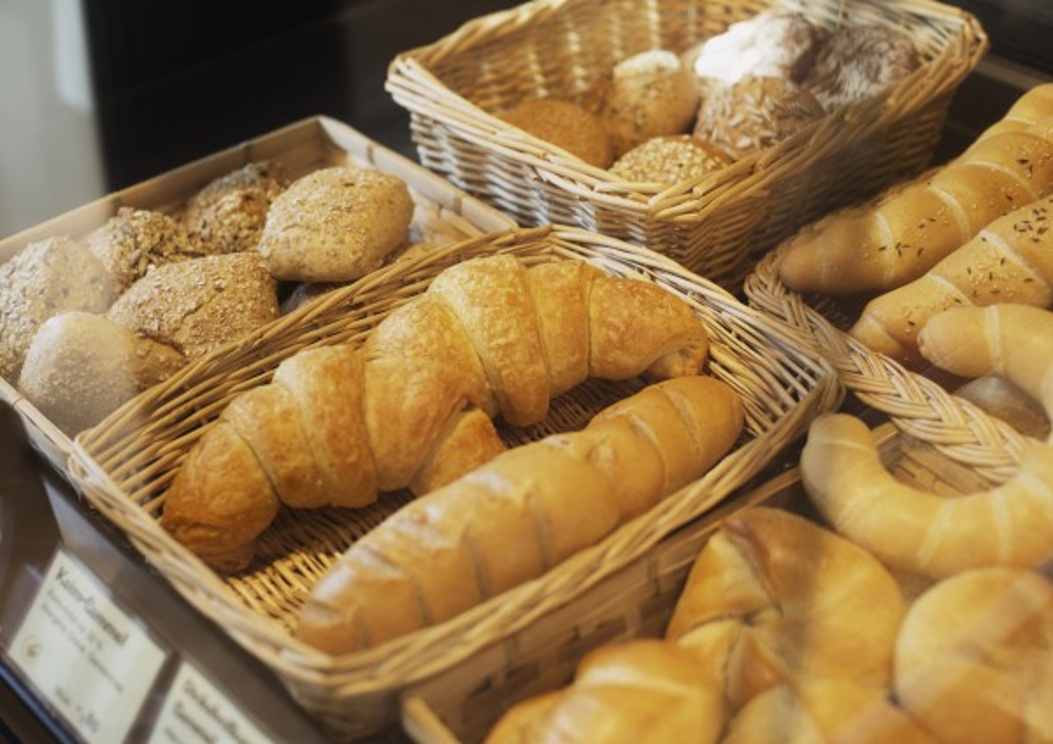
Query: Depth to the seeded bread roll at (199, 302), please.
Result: Roughly 35.1 in from the viewpoint.
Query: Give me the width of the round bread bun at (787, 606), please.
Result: About 3.7 in.
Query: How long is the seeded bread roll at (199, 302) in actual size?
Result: My estimate is 3.6 in.
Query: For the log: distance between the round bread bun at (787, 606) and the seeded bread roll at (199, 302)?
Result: It comes to 14.8 in.
